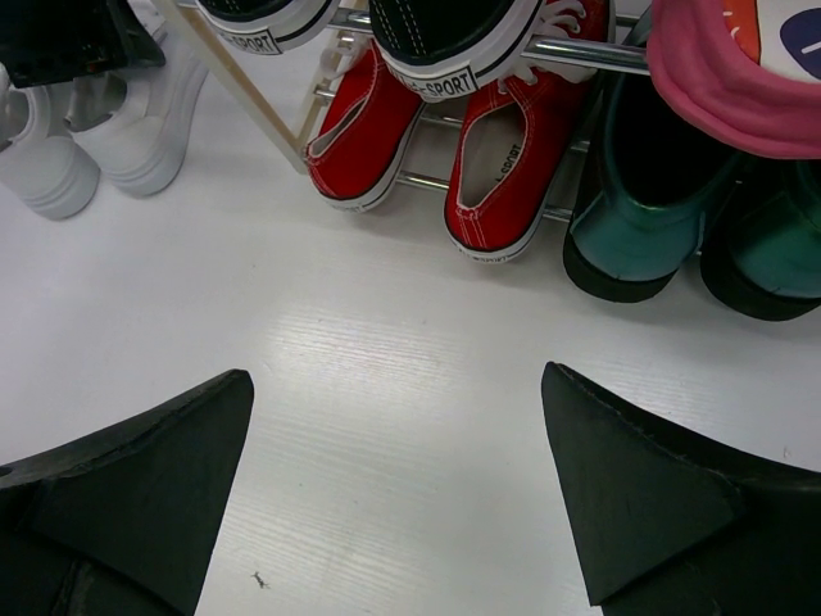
Q: With +z pointing forward from the camera, does the black sneaker at <261, 26> have the greater z coordinate compared with the red shoe at <354, 157>?
A: No.
Q: Assuming the red shoe at <354, 157> and the black sneaker at <261, 26> were identical in real size, which would cover fewer pixels, the black sneaker at <261, 26> or the red shoe at <354, 157>?
A: The red shoe.
